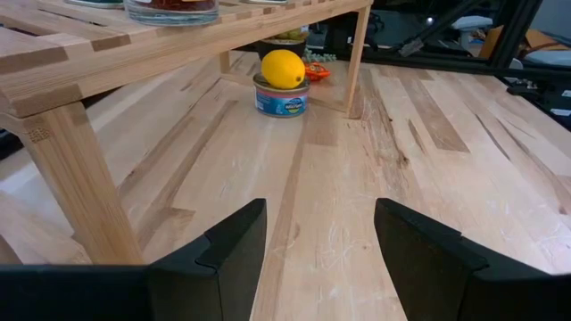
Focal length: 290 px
(1) After turning the image a quarter turn counterclockwise, would the lemon sit above or below the jar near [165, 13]?
Solution: above
(2) Along the image's horizontal, which way should someone push the jar to move it toward the lemon, left or right?
Solution: right
(3) Someone says the jar is nearer to the camera than the lemon. Are they right?
Solution: yes
